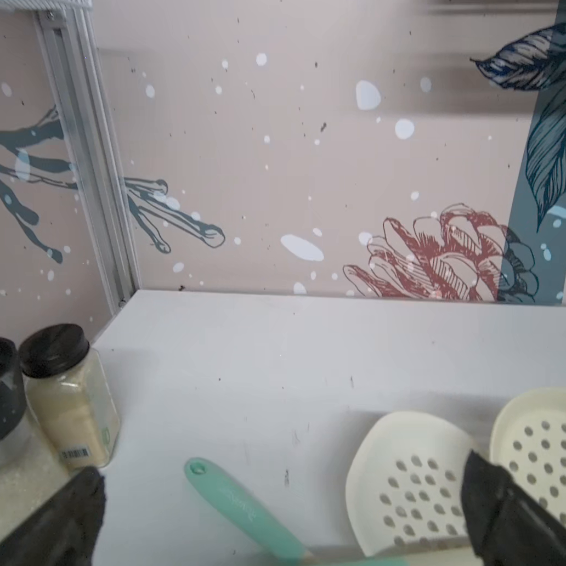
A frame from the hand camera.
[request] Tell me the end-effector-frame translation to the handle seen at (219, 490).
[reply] Go 0.048 m to the left, 0.170 m down and 0.112 m forward.
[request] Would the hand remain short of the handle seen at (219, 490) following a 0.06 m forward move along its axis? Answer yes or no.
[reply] yes
